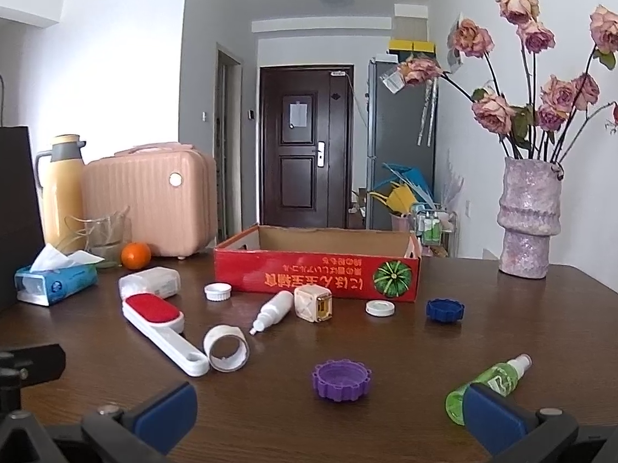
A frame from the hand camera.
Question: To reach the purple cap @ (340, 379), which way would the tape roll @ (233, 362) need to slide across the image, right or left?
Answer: right

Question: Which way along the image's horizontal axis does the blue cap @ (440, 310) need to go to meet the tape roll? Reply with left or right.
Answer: left

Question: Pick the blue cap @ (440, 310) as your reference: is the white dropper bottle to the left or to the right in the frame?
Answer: left

